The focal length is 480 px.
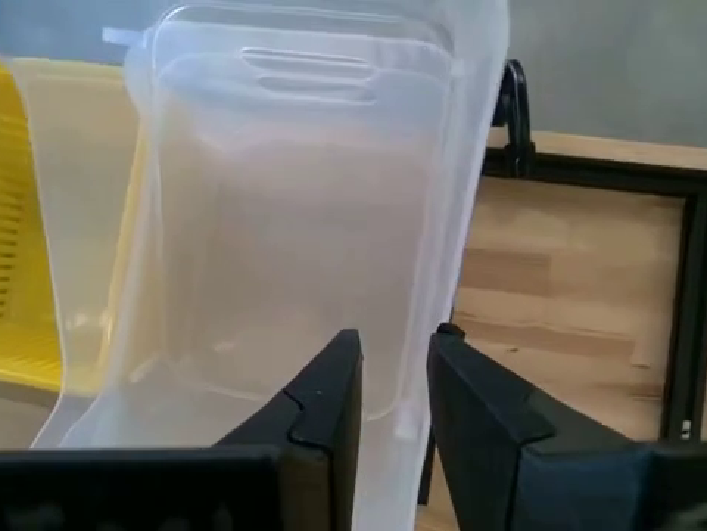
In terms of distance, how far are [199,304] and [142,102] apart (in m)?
0.118

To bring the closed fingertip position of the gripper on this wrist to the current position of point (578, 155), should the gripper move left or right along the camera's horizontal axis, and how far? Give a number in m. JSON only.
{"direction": "right", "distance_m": 0.175}

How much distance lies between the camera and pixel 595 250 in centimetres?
40.4

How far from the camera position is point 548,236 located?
40.9cm

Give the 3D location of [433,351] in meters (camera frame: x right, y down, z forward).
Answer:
(0.016, 0.017, 0.097)

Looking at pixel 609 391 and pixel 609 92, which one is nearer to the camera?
pixel 609 391

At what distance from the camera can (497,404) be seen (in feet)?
0.231

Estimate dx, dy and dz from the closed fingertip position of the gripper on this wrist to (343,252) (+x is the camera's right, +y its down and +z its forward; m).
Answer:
(-0.016, -0.027, 0.176)

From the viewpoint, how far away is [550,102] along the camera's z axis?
1170 millimetres

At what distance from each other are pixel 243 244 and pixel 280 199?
0.111 ft

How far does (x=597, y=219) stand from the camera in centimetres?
40.6

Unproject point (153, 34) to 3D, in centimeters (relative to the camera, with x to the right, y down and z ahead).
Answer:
(-8.0, -9.2, 19.0)

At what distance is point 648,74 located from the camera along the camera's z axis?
1.151 metres

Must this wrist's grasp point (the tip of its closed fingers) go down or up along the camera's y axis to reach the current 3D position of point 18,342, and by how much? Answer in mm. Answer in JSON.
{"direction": "down", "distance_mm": 23}

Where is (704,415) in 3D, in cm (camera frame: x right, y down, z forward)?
(28.3, 12.1, 38.3)

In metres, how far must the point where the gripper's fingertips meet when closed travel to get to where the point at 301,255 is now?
0.183

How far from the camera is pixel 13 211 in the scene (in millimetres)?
283

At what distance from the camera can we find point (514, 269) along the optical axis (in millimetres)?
411

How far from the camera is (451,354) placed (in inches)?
3.58

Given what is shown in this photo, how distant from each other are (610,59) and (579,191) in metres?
0.975

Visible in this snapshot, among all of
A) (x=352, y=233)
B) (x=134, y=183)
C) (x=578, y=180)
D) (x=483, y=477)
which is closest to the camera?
(x=483, y=477)

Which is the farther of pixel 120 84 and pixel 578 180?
pixel 578 180

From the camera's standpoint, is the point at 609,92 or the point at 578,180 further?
the point at 609,92

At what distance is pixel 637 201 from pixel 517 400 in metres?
0.400

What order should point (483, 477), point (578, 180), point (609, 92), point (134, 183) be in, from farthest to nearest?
point (609, 92)
point (578, 180)
point (134, 183)
point (483, 477)

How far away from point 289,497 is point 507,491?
4.2 centimetres

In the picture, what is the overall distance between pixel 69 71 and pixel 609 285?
0.407m
